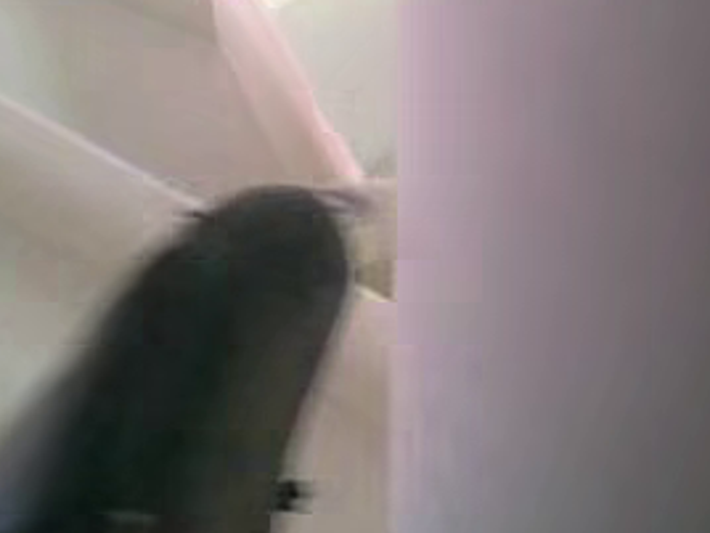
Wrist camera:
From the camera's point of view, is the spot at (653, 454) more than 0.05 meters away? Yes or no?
Yes

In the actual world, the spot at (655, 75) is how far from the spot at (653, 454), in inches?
1.0 inches

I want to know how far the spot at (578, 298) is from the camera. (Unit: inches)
2.4 inches

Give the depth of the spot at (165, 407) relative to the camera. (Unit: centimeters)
6.7 centimeters

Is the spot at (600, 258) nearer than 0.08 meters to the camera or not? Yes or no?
Yes

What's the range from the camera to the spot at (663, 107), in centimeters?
5.2 centimeters

